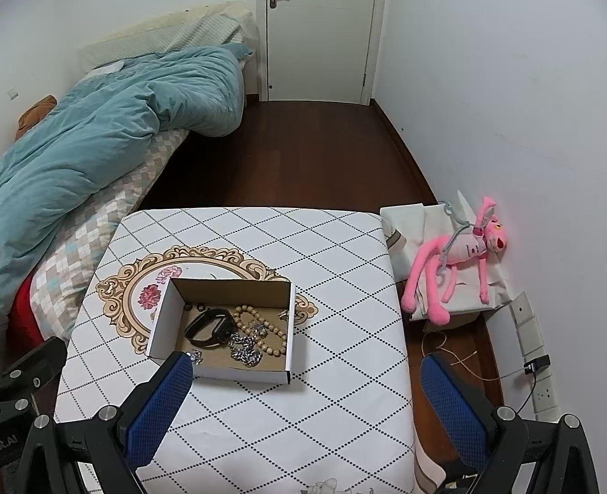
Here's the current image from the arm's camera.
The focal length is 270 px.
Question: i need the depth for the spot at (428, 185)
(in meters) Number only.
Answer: 1.272

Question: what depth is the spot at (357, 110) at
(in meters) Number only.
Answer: 2.091

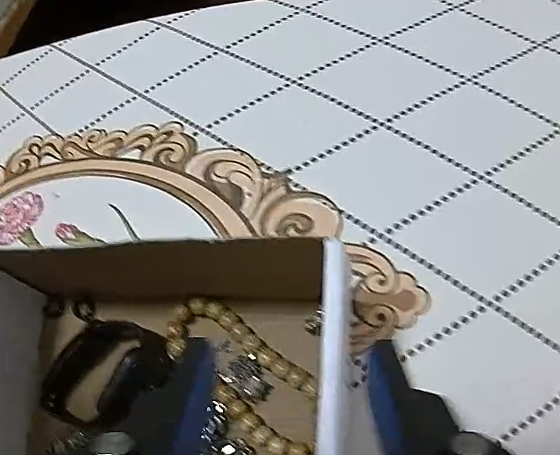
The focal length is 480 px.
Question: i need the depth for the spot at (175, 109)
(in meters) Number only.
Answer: 0.302

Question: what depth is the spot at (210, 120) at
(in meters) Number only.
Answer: 0.291

